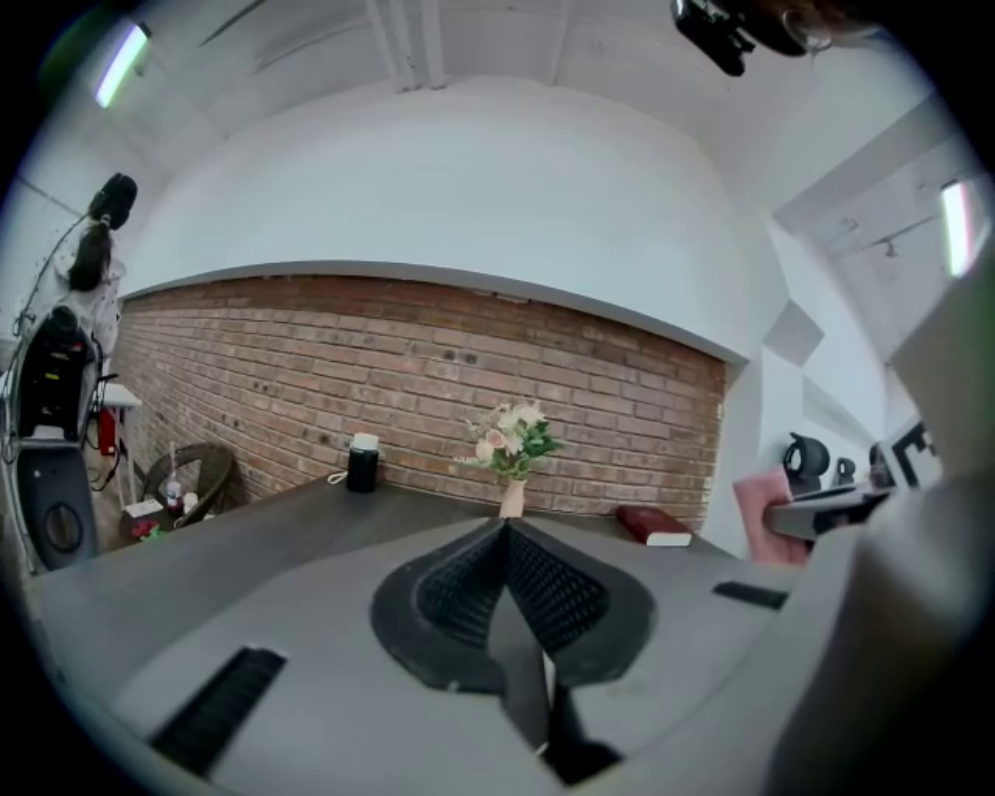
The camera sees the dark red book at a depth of twenty-one inches.
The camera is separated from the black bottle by twenty-three inches.
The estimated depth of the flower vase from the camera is twenty-three inches.
